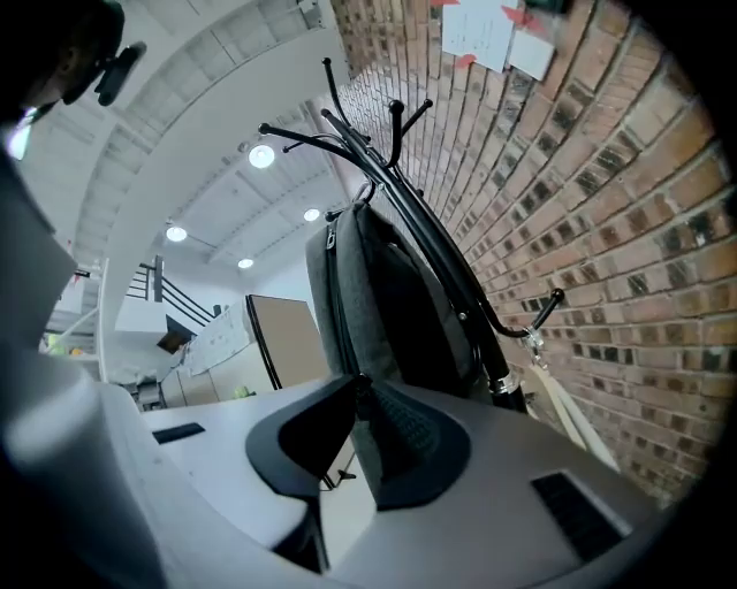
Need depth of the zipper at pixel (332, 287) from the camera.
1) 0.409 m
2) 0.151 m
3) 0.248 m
2) 0.151 m
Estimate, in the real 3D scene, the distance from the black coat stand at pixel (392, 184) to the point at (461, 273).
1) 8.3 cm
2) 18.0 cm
2) 18.0 cm
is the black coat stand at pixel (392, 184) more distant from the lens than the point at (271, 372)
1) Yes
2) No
2) No
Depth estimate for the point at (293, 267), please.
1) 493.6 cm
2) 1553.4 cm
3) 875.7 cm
1) 493.6 cm
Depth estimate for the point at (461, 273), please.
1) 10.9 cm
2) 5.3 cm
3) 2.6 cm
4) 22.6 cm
4) 22.6 cm
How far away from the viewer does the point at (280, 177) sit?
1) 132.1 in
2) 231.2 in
1) 132.1 in
